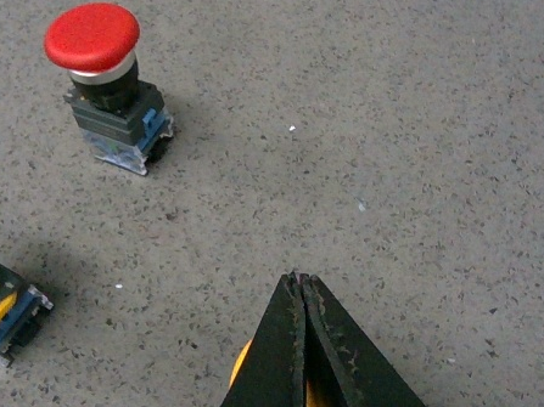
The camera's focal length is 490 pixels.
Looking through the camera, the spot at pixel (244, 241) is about 22 centimetres away.
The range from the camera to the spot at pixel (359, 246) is 22 centimetres.
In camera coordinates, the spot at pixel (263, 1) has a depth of 32 centimetres.
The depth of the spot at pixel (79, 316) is 20 centimetres.
